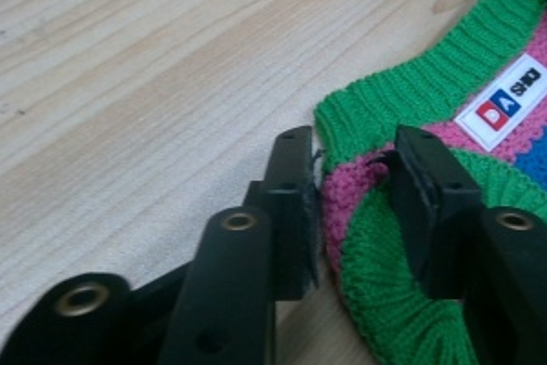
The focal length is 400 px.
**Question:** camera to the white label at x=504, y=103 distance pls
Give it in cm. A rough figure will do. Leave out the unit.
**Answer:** 11

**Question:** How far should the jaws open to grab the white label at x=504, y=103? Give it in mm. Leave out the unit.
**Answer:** 13

